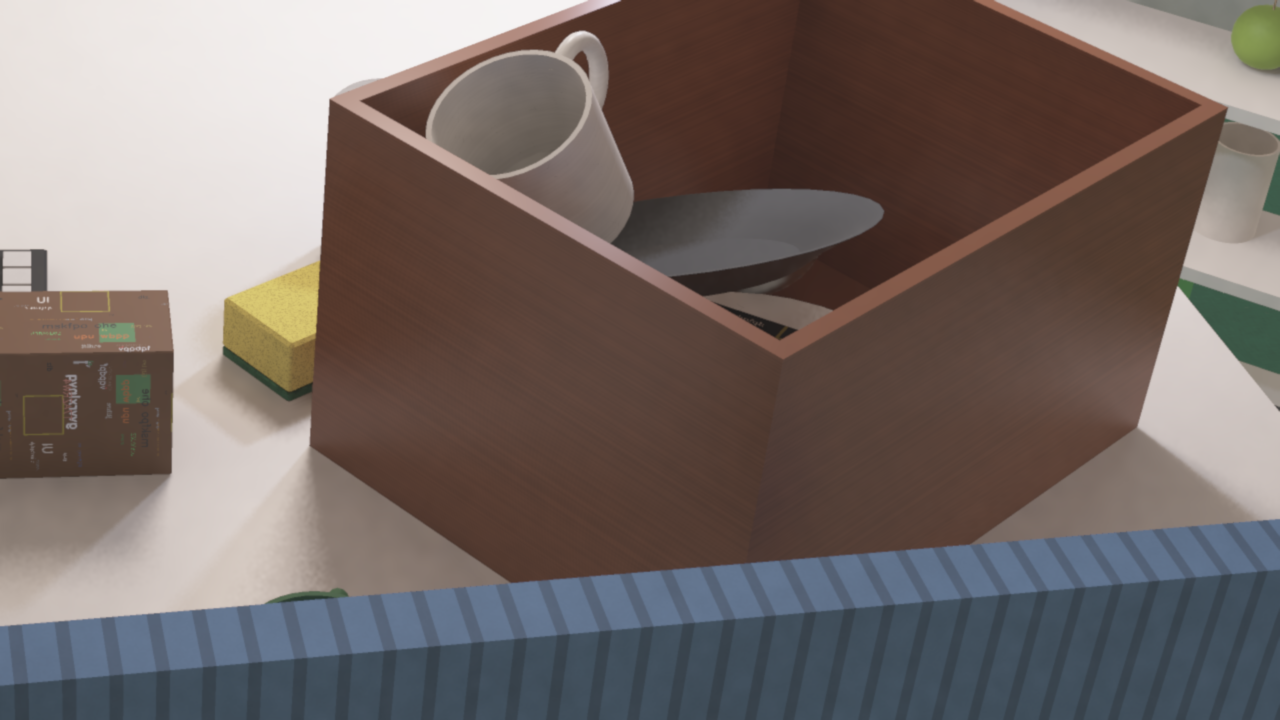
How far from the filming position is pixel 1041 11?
2.545m

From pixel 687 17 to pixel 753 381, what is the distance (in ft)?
1.281

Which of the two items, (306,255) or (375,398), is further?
(306,255)

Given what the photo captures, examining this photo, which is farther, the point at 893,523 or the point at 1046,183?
the point at 1046,183

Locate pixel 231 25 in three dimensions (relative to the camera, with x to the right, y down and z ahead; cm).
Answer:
(-29.5, -24.2, 180.0)

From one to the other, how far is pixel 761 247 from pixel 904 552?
0.744 metres

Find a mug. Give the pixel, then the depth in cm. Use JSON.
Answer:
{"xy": [532, 122], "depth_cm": 132.4}

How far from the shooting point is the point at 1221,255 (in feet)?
8.356

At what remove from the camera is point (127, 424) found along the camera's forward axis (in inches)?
52.37

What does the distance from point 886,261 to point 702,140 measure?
0.475ft

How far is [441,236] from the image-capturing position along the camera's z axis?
4.101 feet

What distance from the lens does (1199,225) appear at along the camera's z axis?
257.6 cm

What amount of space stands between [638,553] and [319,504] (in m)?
0.208

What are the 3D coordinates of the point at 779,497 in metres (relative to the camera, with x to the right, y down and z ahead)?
(0.066, 0.065, 1.181)

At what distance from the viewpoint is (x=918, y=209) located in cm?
154.8

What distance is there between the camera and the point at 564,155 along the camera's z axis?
123.7cm

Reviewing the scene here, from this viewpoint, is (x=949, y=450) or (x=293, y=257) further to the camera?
(x=293, y=257)

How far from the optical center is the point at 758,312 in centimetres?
152.4
